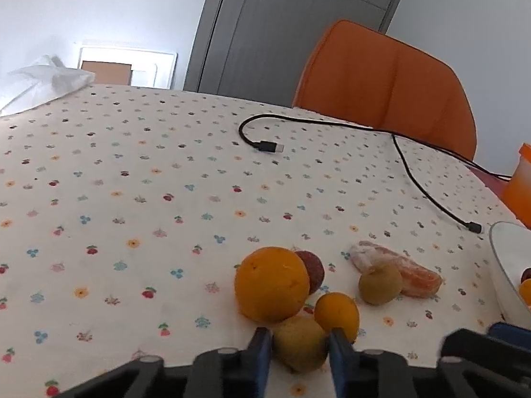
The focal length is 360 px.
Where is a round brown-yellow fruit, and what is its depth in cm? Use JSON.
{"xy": [299, 337], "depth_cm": 14.5}
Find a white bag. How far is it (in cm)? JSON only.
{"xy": [23, 89], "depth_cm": 25.0}
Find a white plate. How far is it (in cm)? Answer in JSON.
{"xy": [519, 248], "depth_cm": 32.5}
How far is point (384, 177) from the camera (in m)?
0.387
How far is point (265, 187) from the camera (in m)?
0.289
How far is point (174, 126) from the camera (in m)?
0.327
